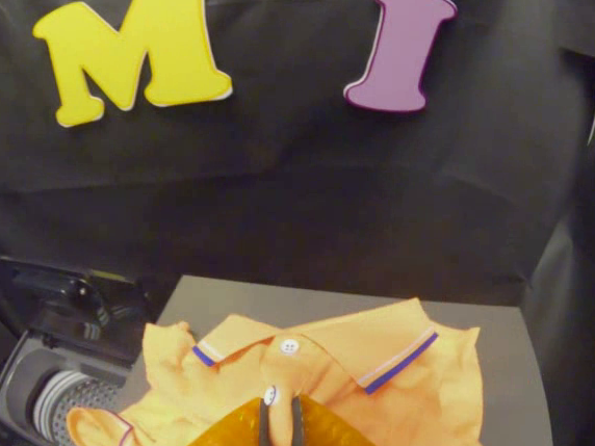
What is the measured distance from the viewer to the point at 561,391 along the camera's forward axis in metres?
0.44

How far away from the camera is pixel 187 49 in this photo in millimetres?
477

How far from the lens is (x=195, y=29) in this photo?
17.92 inches

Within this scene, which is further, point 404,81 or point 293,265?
point 293,265

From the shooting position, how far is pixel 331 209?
2.117 ft

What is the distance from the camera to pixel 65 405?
46.1 cm

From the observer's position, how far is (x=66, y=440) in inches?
14.84

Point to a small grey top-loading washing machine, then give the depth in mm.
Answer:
(47, 410), 433 mm

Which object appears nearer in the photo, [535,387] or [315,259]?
[535,387]

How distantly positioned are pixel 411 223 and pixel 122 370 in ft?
2.09

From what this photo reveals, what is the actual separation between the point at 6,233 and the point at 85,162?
409 mm

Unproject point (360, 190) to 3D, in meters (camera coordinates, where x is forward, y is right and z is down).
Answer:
(0.622, 0.115, -0.070)

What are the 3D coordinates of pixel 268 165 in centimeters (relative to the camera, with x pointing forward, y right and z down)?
(61.2, -5.1, -12.0)

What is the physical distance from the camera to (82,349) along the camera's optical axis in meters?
0.52

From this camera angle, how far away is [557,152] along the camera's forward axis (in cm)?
50.2

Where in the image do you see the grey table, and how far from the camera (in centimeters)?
[516,430], 20.3 centimeters

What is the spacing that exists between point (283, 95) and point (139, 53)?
0.27 metres

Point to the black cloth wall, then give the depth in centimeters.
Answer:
(276, 203), 64.8 centimeters

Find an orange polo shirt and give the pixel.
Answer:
[338, 378]

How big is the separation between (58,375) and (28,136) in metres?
0.60

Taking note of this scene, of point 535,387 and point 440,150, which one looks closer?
point 535,387
